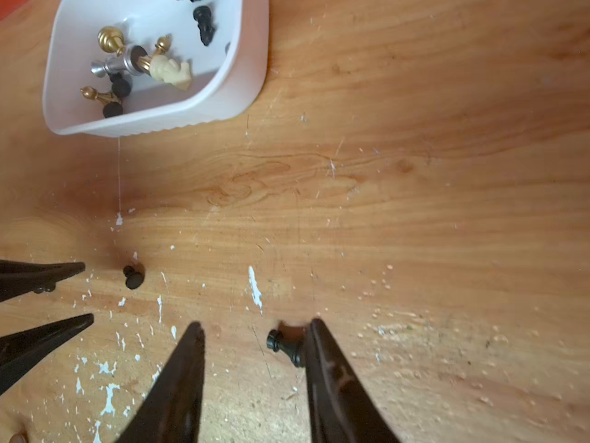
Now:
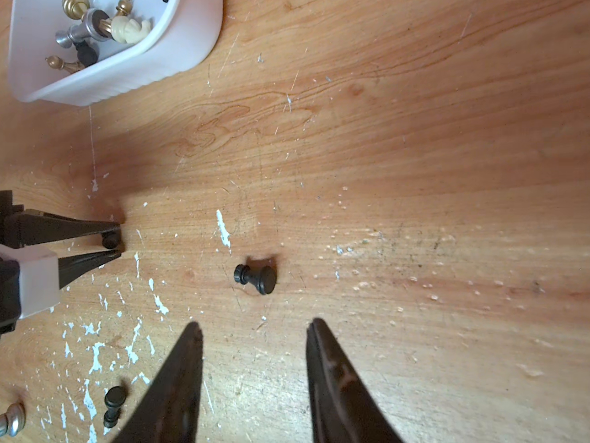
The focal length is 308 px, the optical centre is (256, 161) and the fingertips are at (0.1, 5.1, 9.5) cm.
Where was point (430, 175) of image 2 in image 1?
[484, 269]
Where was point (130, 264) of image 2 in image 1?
[152, 306]
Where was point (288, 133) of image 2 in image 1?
[330, 199]
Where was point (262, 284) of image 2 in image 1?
[298, 357]
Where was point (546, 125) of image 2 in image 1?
out of view
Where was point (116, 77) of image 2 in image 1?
[155, 122]
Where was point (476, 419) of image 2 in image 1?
out of view
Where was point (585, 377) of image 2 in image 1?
out of view
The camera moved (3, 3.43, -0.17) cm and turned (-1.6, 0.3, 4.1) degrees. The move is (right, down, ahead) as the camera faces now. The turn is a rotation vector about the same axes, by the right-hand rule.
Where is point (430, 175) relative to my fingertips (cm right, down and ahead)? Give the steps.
Same point in image 1: (484, 269)
Lens distortion: small, but non-square pixels can throw off triangulation
Estimated depth ≈ 17.4 cm
Right of the camera = (x - centre x) · depth / focal length = (430 - 256) · 17.4 / 308 = 9.8 cm
Down from the camera = (y - centre y) · depth / focal length = (175 - 161) · 17.4 / 308 = 0.8 cm
Offset = (right, down, depth) - fingertips = (9.8, 0.8, 17.4) - (0.1, 5.1, 9.5) = (9.7, -4.3, 7.9) cm
Would the fingertips close on that exact spot? no
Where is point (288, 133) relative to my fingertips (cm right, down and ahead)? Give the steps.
Same point in image 1: (330, 199)
Lens distortion: small, but non-square pixels can throw off triangulation
Estimated depth ≈ 22.3 cm
Right of the camera = (x - centre x) · depth / focal length = (288 - 256) · 22.3 / 308 = 2.3 cm
Down from the camera = (y - centre y) · depth / focal length = (133 - 161) · 22.3 / 308 = -2.0 cm
Offset = (right, down, depth) - fingertips = (2.3, -2.0, 22.3) - (0.1, 5.1, 9.5) = (2.2, -7.1, 12.8) cm
Would the fingertips close on that exact spot? no
